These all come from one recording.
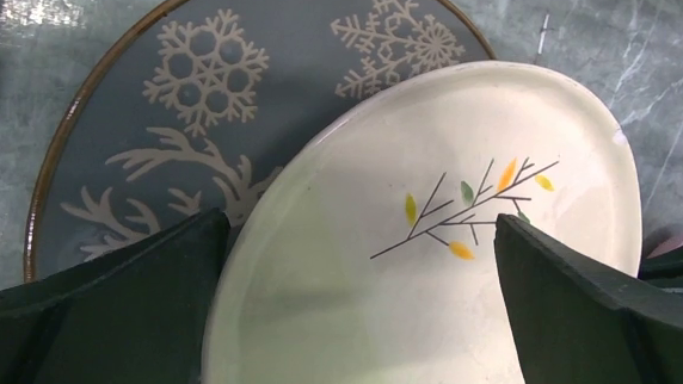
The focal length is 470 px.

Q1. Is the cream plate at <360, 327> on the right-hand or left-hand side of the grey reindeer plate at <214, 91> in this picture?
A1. Right.

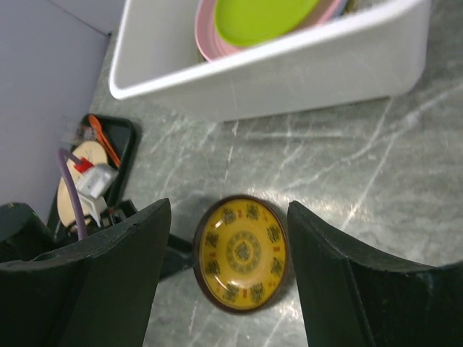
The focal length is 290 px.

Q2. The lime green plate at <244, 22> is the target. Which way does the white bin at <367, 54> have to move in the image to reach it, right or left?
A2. Left.

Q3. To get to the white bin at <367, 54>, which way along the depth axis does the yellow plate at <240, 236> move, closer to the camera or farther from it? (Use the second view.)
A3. Closer.

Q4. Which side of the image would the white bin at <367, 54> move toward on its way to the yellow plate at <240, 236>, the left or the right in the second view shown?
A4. Left.

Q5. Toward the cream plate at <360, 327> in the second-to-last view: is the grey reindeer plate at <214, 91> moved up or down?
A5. Down.

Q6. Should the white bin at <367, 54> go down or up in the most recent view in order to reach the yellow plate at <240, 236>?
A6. Down.

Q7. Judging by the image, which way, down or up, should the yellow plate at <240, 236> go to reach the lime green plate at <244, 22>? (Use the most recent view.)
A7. Up.

